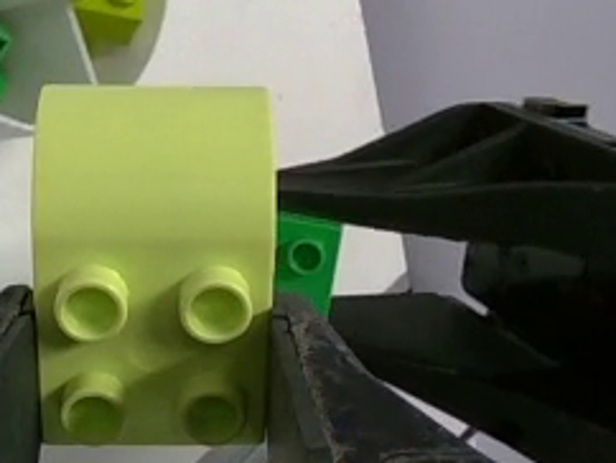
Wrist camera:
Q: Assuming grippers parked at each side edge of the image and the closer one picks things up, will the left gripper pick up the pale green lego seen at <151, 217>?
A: Yes.
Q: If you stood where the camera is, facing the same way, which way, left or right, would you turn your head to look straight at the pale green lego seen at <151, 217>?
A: Left.
